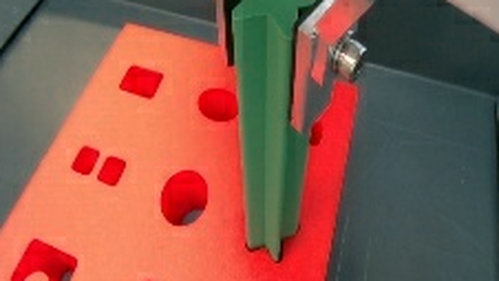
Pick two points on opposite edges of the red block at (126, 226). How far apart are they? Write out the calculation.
Real span ≈ 23.1 cm
Opposite edges: (17, 206), (325, 265)
Span in pixels = √((325 − 17)² + (265 − 206)²) = 314 px
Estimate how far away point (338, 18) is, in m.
0.109
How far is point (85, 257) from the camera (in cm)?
24.0
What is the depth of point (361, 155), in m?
0.325
